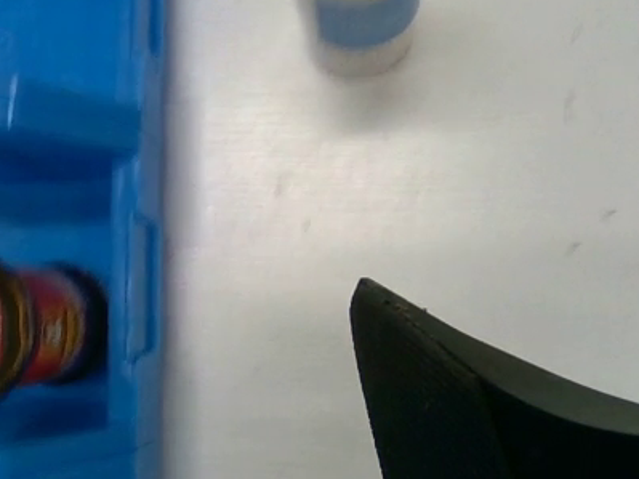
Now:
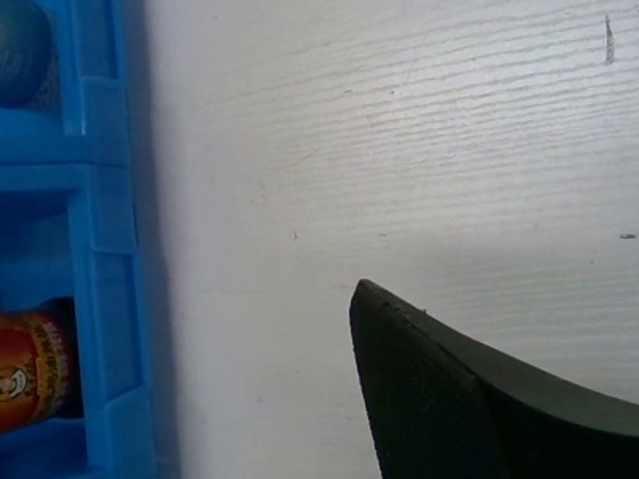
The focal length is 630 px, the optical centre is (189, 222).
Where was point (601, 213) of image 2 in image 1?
[557, 229]
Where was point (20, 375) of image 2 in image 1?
[58, 324]
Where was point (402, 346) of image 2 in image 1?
on the gripper
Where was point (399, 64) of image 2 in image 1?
[413, 97]
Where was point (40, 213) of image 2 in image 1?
[32, 178]
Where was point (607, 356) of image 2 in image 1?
[554, 334]
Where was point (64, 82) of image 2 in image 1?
[121, 51]
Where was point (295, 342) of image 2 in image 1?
[298, 318]
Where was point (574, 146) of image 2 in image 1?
[541, 179]
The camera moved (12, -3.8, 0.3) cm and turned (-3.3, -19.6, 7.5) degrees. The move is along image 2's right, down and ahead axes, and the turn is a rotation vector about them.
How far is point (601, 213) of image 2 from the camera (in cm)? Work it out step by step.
Same point in image 1: (557, 229)
Lens distortion: small
Corrected for the turn = (557, 229) rotated by (3.3, 19.6, -7.5) degrees = (933, 106)
Disparity in x = 933 - 601 = 332 px
Pixels from centre = 933 - 189 = 744 px
Depth = (focal length * move right - pixels from centre * move ahead) / disparity = (630 * 12 - 744 * 0.3) / 332 = (7560 - 223.2) / 332 = 7336.8 / 332 = 22.1 cm
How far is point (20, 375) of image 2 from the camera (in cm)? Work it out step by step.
Same point in image 1: (58, 324)
Lens distortion: small
Corrected for the turn = (58, 324) rotated by (3.3, 19.6, -7.5) degrees = (287, 288)
Disparity in x = 287 - 20 = 267 px
Pixels from centre = 287 - 189 = 98 px
Depth = (focal length * move right - pixels from centre * move ahead) / disparity = (630 * 12 - 98 * 0.3) / 267 = (7560 - 29.4) / 267 = 7530.6 / 267 = 28.2 cm
